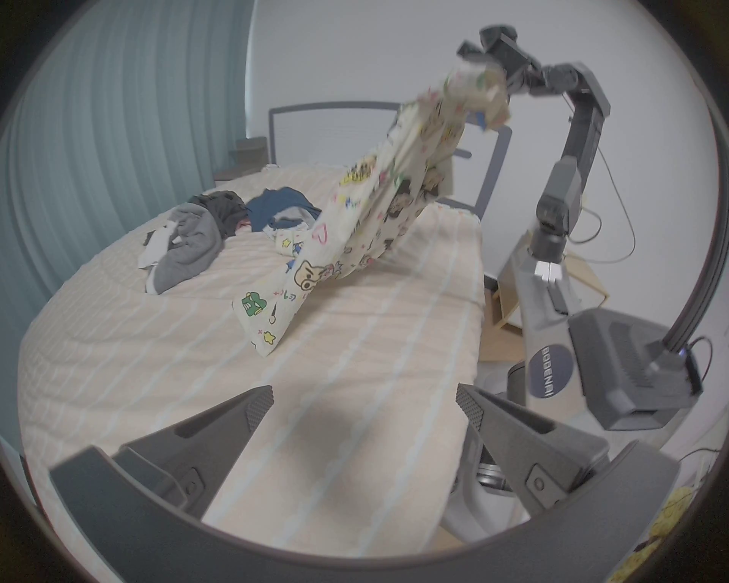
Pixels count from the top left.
pixel column 253, row 183 depth from viewpoint: 0.835 m.
pixel column 366, row 346 compared to pixel column 532, row 222, nearer: Pixel column 366, row 346.
which nearer pixel column 330, row 137 vs pixel column 399, row 303: Pixel column 399, row 303.
far object pixel column 283, row 220 vs pixel column 255, row 306: Pixel column 283, row 220.
